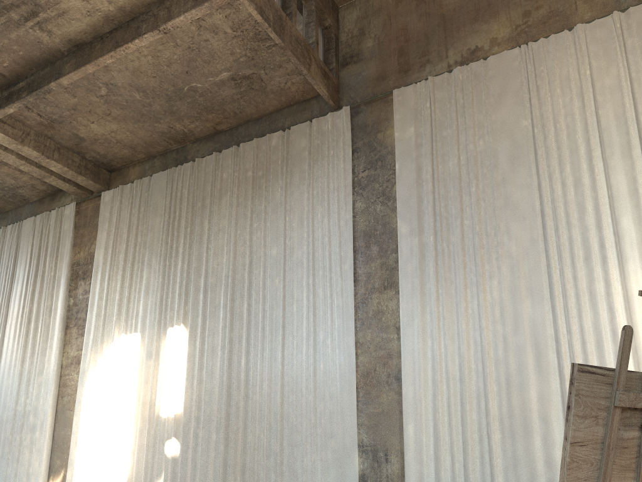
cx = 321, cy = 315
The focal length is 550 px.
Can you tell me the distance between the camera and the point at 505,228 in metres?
9.37

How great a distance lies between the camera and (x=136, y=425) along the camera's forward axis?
41.1 ft

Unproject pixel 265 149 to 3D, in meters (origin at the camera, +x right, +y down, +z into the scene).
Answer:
(-1.27, -3.79, 12.60)

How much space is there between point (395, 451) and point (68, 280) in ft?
34.5

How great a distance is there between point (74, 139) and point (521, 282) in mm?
11491

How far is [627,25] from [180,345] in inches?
410

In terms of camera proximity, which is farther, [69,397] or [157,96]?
[69,397]

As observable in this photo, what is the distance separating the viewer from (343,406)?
33.0ft

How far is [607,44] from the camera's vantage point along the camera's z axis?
30.4ft

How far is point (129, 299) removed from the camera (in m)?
13.7

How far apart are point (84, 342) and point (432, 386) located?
9.26 meters

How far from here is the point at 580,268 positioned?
28.2 ft

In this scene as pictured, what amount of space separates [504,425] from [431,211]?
4.00m

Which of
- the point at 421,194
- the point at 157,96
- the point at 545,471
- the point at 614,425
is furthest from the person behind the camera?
the point at 157,96

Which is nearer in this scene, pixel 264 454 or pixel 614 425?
pixel 614 425

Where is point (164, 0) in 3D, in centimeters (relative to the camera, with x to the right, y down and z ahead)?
(-281, -565, 989)

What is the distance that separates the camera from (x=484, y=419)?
28.8ft

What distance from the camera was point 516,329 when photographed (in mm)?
8868

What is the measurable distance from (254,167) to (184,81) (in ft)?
7.64

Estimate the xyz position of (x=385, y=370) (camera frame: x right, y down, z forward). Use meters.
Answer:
(1.17, 1.00, 10.01)

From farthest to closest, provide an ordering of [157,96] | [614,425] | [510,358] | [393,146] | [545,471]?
[157,96], [393,146], [510,358], [545,471], [614,425]

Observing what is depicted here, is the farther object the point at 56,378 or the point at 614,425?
the point at 56,378

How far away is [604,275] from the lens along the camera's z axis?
842 centimetres
